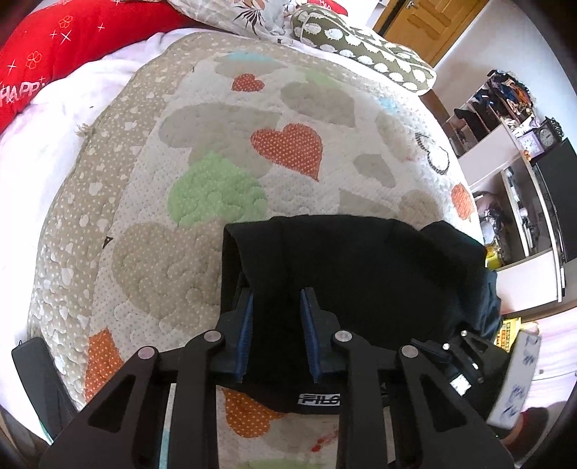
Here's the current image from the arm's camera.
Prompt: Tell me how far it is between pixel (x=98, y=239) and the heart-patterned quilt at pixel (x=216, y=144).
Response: 162 millimetres

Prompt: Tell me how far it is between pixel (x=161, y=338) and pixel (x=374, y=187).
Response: 292 millimetres

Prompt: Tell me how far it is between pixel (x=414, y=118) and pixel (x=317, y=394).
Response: 543 millimetres

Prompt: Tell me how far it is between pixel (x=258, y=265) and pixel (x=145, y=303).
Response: 107 millimetres

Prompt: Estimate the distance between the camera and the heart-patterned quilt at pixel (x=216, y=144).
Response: 230 millimetres

